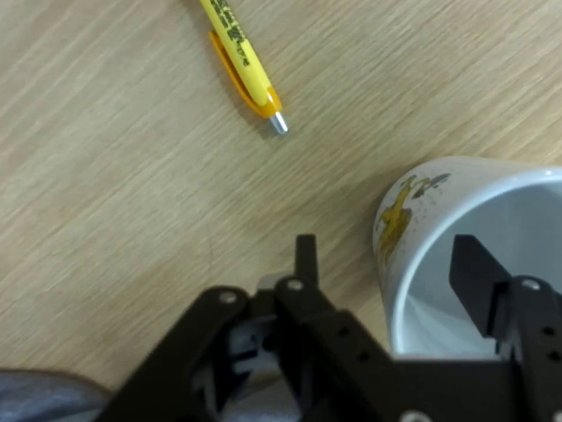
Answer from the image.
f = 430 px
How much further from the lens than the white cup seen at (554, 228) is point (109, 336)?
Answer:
Approx. 2.0 inches.
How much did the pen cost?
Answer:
The photo can't tell us what the pen cost.
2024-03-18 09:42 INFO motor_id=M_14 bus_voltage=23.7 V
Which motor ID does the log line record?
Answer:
The log line records motor ID M_14.
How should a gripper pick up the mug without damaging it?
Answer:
Grip the rim gently and lift slowly.
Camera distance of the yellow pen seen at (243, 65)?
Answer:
Approx. 7.3 inches.
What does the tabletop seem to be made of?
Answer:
It seems to be made of wood or a wood-look laminate.
